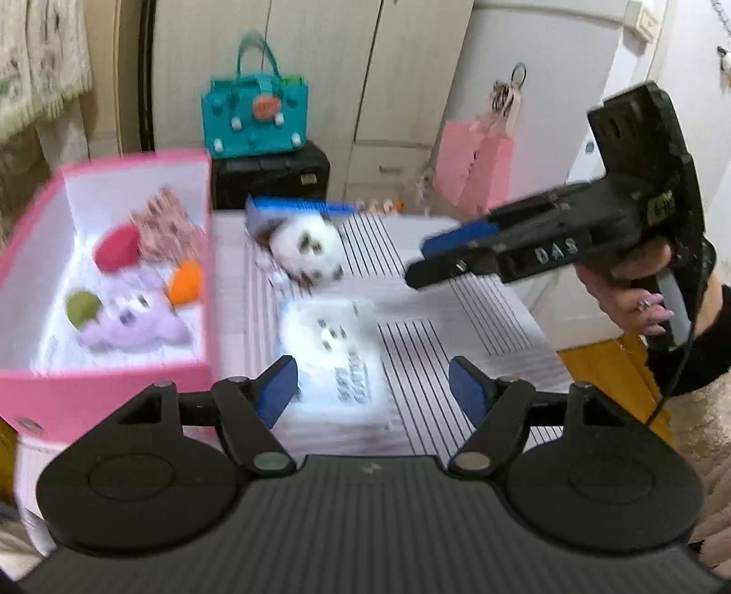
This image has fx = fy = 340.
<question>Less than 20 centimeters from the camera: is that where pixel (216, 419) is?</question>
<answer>yes</answer>
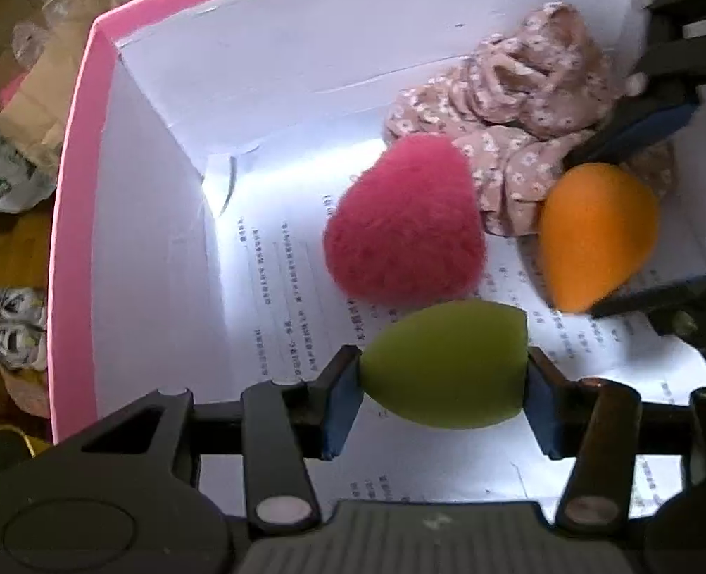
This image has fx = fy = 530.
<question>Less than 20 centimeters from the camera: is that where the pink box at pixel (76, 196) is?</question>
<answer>yes</answer>
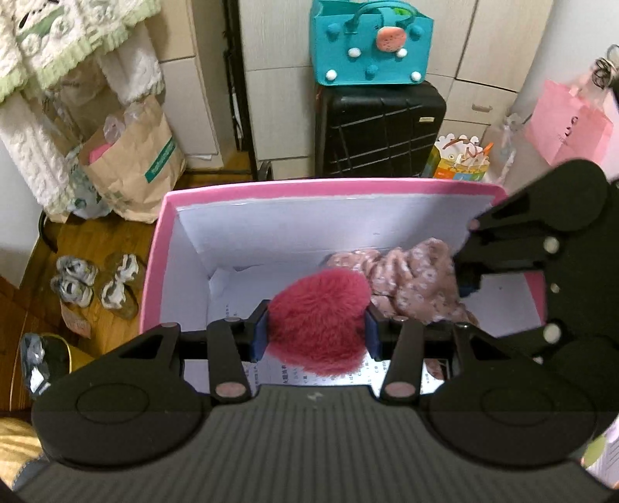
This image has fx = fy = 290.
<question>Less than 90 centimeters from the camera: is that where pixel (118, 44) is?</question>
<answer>yes</answer>
